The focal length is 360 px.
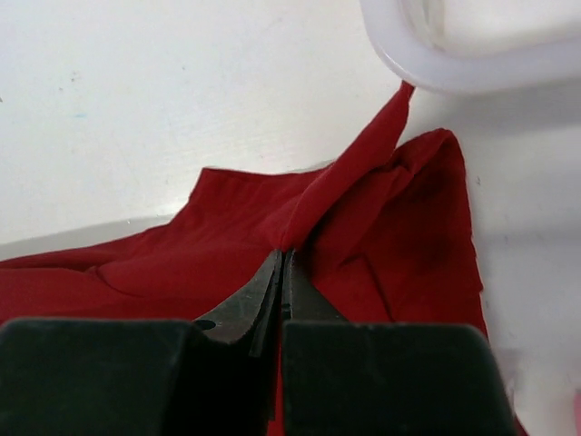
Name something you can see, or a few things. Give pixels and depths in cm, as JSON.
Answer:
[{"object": "red fabric", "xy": [182, 263], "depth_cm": 23.0}]

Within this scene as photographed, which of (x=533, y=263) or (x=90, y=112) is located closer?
(x=533, y=263)

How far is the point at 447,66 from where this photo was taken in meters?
0.13

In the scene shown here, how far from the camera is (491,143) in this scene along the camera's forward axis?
0.712 ft

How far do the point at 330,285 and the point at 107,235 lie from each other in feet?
0.63

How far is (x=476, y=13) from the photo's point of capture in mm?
216

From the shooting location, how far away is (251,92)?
25.7 cm

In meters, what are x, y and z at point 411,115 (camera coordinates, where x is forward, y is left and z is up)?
(0.229, -0.073, 0.065)

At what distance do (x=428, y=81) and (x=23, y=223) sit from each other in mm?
347

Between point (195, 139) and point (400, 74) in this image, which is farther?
point (195, 139)

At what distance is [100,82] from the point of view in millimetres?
290

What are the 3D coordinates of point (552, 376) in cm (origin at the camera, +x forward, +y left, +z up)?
(20.9, -15.1, -9.5)

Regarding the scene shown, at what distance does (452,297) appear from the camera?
20.2 cm

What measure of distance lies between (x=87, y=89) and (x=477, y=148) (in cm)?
30.2

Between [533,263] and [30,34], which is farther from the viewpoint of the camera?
[30,34]

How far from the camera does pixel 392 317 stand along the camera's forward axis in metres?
0.21

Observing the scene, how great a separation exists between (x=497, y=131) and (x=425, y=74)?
0.374 feet

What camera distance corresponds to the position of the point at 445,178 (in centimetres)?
20.3
